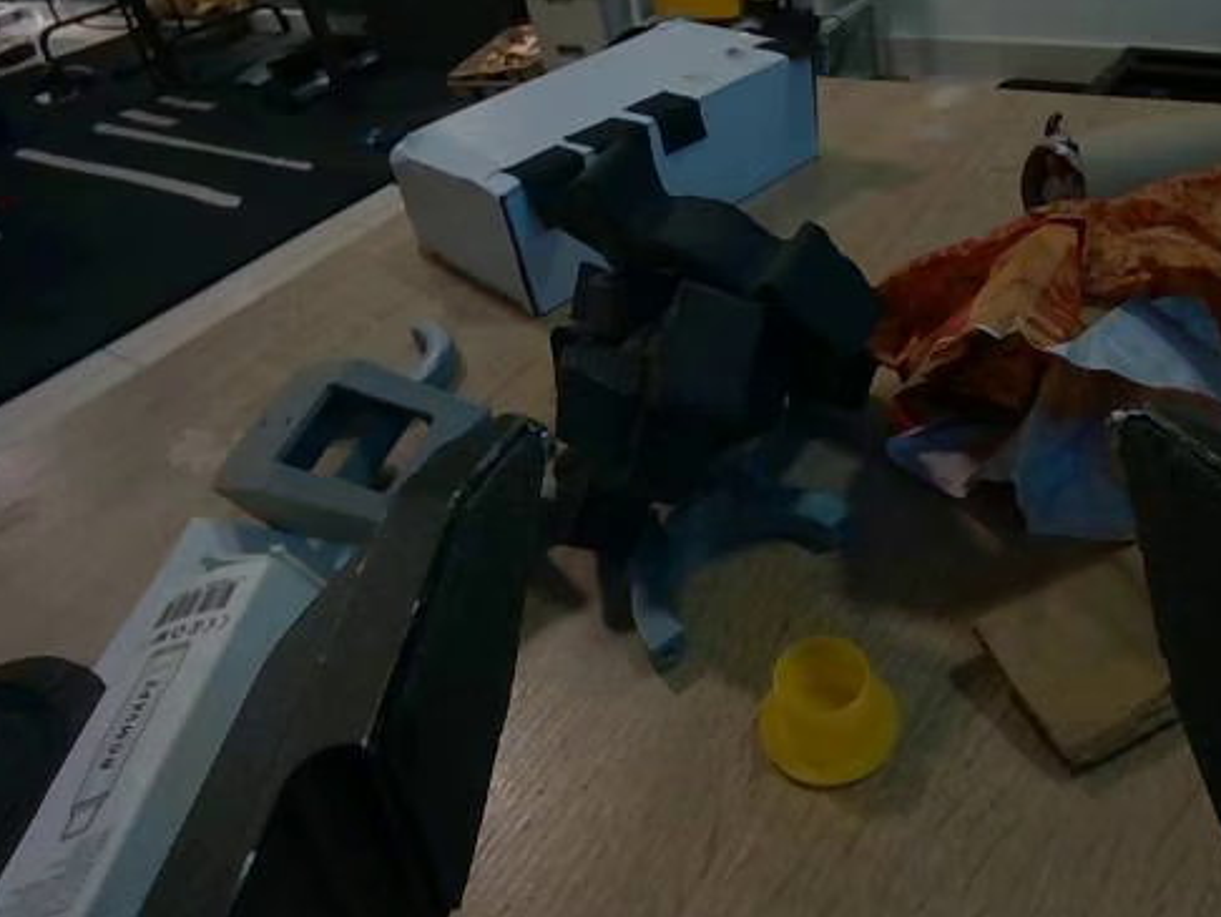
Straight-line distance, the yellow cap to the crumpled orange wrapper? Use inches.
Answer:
5 inches
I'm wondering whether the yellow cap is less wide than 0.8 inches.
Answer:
no
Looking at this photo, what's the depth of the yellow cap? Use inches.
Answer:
9 inches
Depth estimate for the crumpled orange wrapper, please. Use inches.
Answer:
10 inches
